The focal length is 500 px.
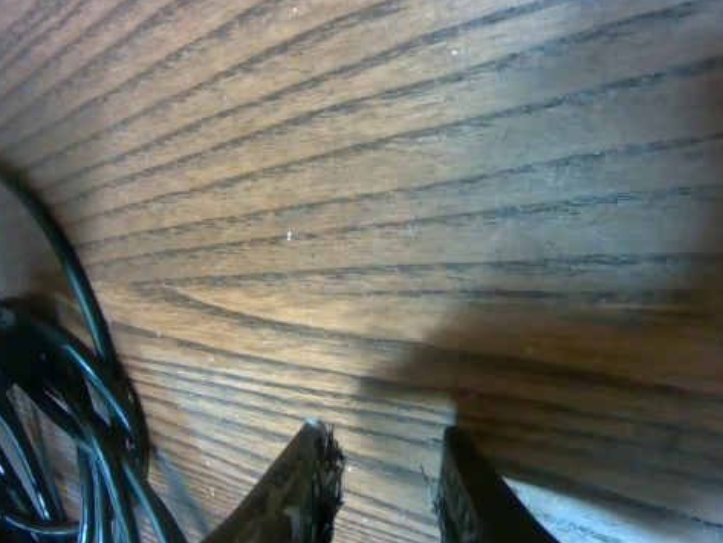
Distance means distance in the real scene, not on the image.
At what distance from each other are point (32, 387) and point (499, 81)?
0.18m

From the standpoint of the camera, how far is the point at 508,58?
0.07m

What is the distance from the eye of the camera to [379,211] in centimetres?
9.4

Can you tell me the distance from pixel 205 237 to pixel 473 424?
76mm

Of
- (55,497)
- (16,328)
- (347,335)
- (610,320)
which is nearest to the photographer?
(610,320)

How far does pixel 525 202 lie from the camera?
0.257 ft

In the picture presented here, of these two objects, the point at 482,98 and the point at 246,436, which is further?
the point at 246,436

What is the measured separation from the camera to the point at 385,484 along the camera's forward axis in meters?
0.11

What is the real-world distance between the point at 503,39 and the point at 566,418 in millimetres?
64

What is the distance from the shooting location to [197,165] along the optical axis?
0.12 meters

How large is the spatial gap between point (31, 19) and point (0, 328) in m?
0.09

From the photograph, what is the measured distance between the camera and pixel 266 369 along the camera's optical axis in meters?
0.12

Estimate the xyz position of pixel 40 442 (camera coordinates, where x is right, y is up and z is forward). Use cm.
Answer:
(-12.9, -6.9, 20.7)

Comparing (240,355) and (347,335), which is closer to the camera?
(347,335)

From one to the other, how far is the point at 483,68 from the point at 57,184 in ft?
0.44

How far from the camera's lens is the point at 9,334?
161mm

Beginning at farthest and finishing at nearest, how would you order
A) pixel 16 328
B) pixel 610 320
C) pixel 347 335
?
1. pixel 16 328
2. pixel 347 335
3. pixel 610 320

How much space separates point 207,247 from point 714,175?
0.10 m

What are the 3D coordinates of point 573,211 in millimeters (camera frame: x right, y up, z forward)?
(33, 9, 75)

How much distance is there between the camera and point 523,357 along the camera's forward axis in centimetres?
8.6

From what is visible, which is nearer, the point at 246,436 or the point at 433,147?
the point at 433,147

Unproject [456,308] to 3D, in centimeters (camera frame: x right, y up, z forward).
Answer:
(1.8, -0.7, 9.1)

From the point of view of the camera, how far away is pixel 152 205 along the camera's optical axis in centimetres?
13.1
